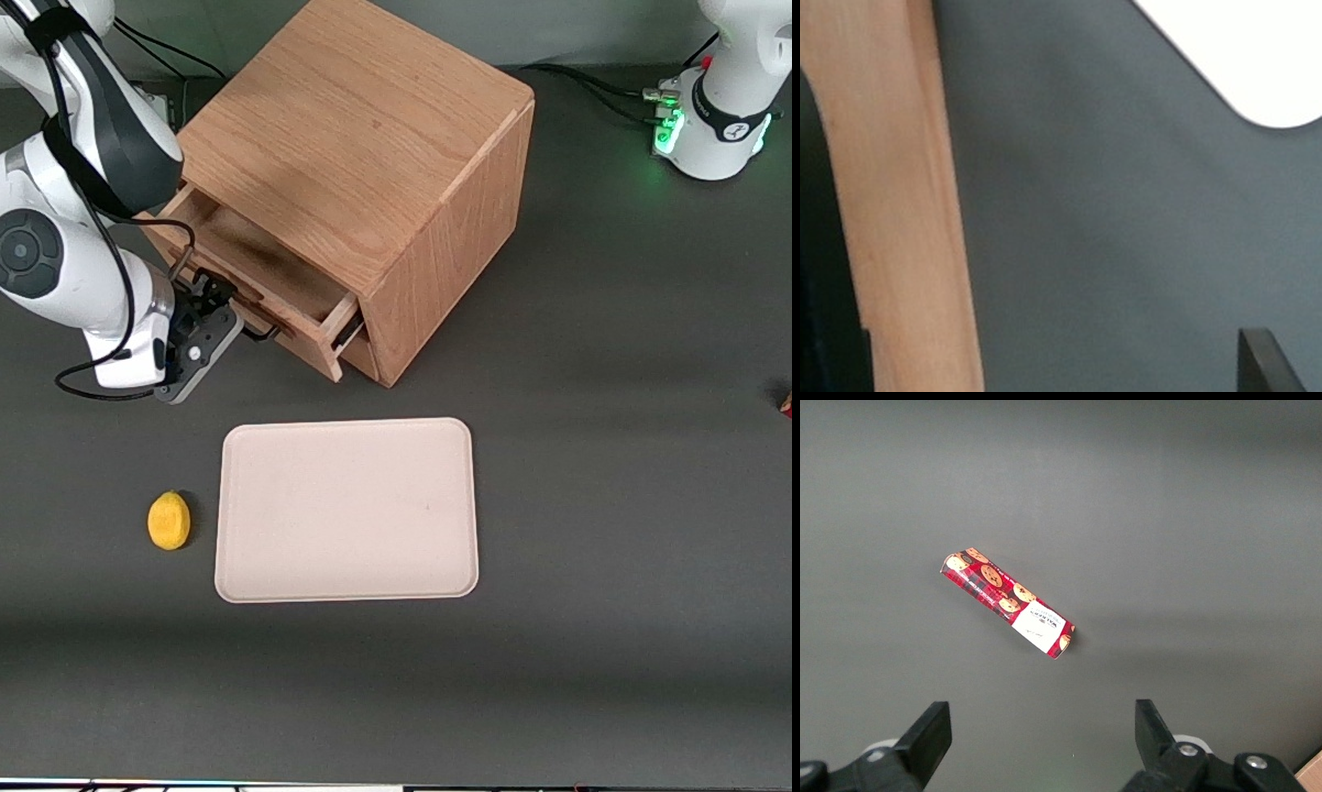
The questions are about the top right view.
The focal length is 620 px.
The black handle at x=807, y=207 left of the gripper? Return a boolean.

true

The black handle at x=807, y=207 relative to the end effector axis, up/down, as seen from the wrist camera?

up: 4.5 cm

